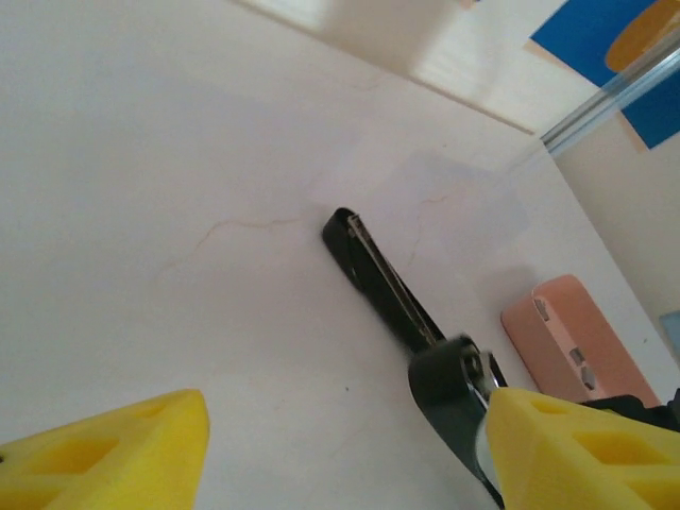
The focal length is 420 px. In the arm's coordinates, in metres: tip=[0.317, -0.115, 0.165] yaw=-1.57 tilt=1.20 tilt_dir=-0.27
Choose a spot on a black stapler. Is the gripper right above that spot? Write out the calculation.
Black stapler: at (376, 271)
Where the gripper would land: (163, 499)
Offset right in the image ≈ 0.112 m
Offset up in the image ≈ 0.159 m
Image right, in the arm's axes = (cos(yaw), sin(yaw)) = (cos(-1.57), sin(-1.57)) = (0.001, -1.000)
Image up, in the arm's axes = (-sin(yaw), cos(yaw)) = (1.000, 0.001)
Move = offset right × image right + offset up × image up = 0.112 × (0.001, -1.000) + 0.159 × (1.000, 0.001) = (0.159, -0.112) m
Target = tip + move = (0.317, -0.115) + (0.159, -0.112) = (0.476, -0.227) m
Distance to move = √(0.159² + (-0.112)²) = 0.194 m
Lined up (within 0.02 m)? 0.194 ≥ 0.02, so no
